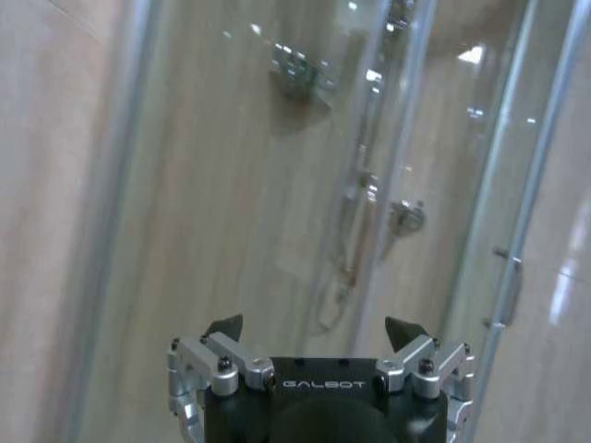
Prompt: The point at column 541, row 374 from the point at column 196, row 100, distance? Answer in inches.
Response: approximately 49.3 inches

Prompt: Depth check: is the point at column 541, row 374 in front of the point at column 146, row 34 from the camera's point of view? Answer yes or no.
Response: no

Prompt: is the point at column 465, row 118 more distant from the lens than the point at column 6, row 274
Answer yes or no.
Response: yes

